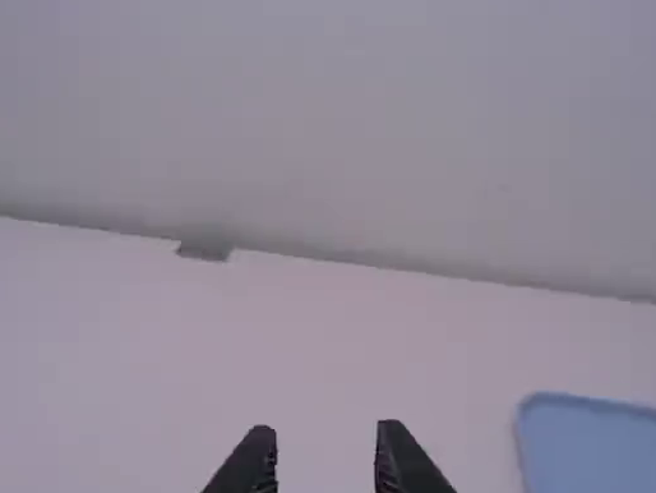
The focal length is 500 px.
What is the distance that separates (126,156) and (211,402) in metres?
0.337

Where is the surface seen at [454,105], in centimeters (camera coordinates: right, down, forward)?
(12.7, -14.1, 50.8)

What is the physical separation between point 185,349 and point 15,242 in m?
0.298

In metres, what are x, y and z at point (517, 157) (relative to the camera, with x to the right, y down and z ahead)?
(0.197, -0.092, 0.524)

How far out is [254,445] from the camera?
8.1cm

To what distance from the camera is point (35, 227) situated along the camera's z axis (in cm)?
63.9

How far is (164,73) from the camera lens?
54.7cm

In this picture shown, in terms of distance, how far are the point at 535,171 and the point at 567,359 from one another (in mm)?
195

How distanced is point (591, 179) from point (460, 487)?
0.339 meters

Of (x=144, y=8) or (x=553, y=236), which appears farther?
(x=553, y=236)

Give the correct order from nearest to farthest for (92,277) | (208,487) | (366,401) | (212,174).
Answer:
(208,487), (366,401), (92,277), (212,174)

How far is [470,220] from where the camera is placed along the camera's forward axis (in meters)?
0.571

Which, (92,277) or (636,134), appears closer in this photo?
(636,134)

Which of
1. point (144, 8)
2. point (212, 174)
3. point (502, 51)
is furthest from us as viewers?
point (212, 174)

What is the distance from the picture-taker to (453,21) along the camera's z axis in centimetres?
46.9

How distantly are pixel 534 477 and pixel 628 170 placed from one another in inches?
12.59

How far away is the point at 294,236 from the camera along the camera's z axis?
0.629 m

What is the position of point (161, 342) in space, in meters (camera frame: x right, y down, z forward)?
(-0.163, 0.094, 0.485)

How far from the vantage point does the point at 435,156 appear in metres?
0.539

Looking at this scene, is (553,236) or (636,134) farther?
(553,236)

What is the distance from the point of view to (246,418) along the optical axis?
1.375 ft

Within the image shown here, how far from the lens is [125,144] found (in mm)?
602

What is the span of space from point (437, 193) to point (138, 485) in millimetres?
406
